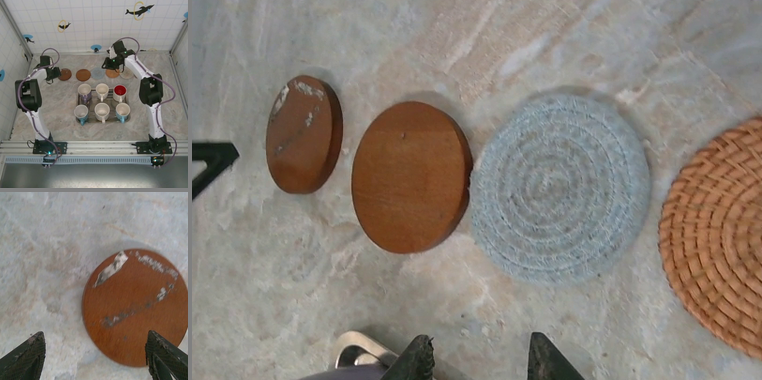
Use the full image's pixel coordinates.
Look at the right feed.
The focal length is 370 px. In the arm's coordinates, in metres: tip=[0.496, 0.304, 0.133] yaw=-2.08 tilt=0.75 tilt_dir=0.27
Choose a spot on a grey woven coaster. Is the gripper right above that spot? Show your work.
Grey woven coaster: pixel (560, 187)
Where the gripper would land: (604, 293)
Offset right in the image: about -0.020 m
Offset up in the image: about 0.059 m
Image right, in the arm's axes = (cos(yaw), sin(yaw)) = (cos(-2.08), sin(-2.08)) = (-0.487, -0.873)
Image up, in the arm's axes = (-sin(yaw), cos(yaw)) = (0.873, -0.487)
Move = offset right * image right + offset up * image up = -0.020 * (-0.487, -0.873) + 0.059 * (0.873, -0.487) = (0.061, -0.011) m
New position = tip + move = (0.496, 0.304) + (0.061, -0.011) = (0.557, 0.293) m
Length of the move = sqrt(0.061^2 + (-0.011)^2) = 0.062 m
Lined up (within 0.02 m)? 0.062 >= 0.02, so no
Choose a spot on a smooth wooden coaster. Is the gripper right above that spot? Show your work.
Smooth wooden coaster: pixel (410, 177)
Where the gripper would land: (604, 293)
Offset right in the image: about -0.126 m
Offset up in the image: about 0.073 m
Image right, in the arm's axes = (cos(yaw), sin(yaw)) = (cos(-2.08), sin(-2.08)) = (-0.487, -0.873)
Image up, in the arm's axes = (-sin(yaw), cos(yaw)) = (0.873, -0.487)
Move = offset right * image right + offset up * image up = -0.126 * (-0.487, -0.873) + 0.073 * (0.873, -0.487) = (0.125, 0.074) m
New position = tip + move = (0.496, 0.304) + (0.125, 0.074) = (0.621, 0.378) m
Length of the move = sqrt(0.125^2 + 0.074^2) = 0.145 m
Lined up (within 0.02 m)? 0.145 >= 0.02, so no
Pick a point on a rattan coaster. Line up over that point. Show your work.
Rattan coaster: pixel (723, 232)
Where the gripper would land: (604, 293)
Offset right in the image: about 0.055 m
Offset up in the image: about 0.032 m
Image right, in the arm's axes = (cos(yaw), sin(yaw)) = (cos(-2.08), sin(-2.08)) = (-0.487, -0.873)
Image up, in the arm's axes = (-sin(yaw), cos(yaw)) = (0.873, -0.487)
Move = offset right * image right + offset up * image up = 0.055 * (-0.487, -0.873) + 0.032 * (0.873, -0.487) = (0.001, -0.064) m
New position = tip + move = (0.496, 0.304) + (0.001, -0.064) = (0.497, 0.240) m
Length of the move = sqrt(0.001^2 + (-0.064)^2) = 0.064 m
Lined up before the move (within 0.02 m)? 0.064 >= 0.02, so no
